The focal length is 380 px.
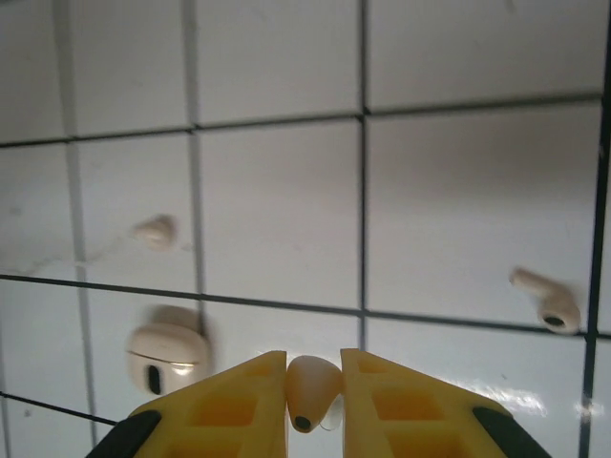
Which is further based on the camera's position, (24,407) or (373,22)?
(24,407)

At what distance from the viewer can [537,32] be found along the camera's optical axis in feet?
0.51

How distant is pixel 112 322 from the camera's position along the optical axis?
0.845 ft

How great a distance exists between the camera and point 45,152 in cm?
26.3

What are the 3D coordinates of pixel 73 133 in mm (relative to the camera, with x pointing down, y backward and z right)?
(-67, -251, -155)

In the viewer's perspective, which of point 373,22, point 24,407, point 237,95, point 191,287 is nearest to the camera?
point 373,22

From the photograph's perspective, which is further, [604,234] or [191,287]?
[191,287]

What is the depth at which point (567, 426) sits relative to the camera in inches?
6.60

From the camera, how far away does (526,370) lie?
0.17m

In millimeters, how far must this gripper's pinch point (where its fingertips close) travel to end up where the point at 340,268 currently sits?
106

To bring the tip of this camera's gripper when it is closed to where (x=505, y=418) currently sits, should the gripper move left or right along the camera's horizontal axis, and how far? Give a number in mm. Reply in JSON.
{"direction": "right", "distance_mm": 30}

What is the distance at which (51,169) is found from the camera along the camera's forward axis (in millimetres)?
262

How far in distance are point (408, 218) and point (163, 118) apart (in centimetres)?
15.4

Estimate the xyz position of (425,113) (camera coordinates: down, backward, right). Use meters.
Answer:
(-0.056, -0.174, 0.056)

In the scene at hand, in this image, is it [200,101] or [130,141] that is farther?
[130,141]

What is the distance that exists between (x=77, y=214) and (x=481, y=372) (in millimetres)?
265

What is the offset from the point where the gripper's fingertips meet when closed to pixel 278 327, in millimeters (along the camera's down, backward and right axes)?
(19, -120, -17)

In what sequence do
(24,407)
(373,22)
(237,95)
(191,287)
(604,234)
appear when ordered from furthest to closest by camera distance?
(24,407), (191,287), (237,95), (373,22), (604,234)

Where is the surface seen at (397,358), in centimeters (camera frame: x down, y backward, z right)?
(6.4, -19.1, 4.7)

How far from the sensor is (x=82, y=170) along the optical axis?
252 millimetres

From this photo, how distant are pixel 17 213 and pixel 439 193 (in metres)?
0.30

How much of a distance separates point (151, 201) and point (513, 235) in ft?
0.66

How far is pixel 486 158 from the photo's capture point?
0.17 metres

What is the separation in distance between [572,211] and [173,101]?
21.3 cm

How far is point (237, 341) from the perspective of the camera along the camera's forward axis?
22.3cm

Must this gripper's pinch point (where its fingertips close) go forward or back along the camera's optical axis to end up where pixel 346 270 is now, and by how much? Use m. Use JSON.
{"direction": "forward", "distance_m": 0.103}

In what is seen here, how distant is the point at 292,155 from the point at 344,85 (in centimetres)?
4.3
